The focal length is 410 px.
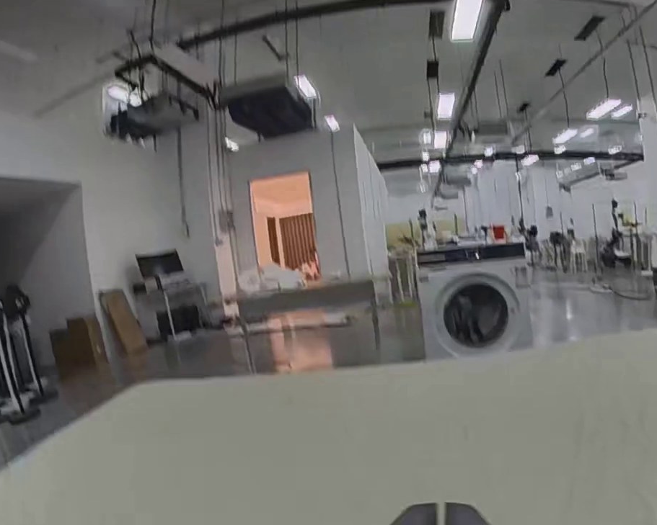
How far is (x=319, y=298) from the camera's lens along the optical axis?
6.888 feet

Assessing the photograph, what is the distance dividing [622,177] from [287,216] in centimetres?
673.2

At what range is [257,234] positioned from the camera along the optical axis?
7440mm

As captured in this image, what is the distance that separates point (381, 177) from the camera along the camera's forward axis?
27.087ft

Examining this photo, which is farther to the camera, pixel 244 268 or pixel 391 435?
pixel 244 268

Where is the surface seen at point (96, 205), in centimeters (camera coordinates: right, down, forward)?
(-321.8, -86.8, 518.8)

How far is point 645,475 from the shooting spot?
0.332 m

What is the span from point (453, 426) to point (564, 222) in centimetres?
792.3

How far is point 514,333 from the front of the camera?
1.945m

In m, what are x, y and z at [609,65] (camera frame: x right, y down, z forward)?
(5.332, -4.372, 6.460)

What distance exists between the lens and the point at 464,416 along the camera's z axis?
2.062ft

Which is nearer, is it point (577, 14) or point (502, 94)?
point (577, 14)

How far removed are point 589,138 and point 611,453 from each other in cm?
918.0

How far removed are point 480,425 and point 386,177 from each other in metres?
8.034

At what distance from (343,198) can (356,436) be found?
6.480 meters

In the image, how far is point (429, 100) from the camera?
867.7 cm

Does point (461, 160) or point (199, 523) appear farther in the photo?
point (461, 160)

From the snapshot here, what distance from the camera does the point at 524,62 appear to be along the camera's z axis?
792.6 centimetres

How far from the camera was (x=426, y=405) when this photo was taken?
704mm

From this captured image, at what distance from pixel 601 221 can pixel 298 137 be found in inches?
239.60

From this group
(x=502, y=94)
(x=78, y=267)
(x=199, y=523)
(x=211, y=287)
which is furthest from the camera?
(x=502, y=94)

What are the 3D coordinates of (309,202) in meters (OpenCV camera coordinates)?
(-0.376, -1.105, 7.515)

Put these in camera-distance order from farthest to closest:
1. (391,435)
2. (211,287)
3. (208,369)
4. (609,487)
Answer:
(211,287) → (208,369) → (391,435) → (609,487)
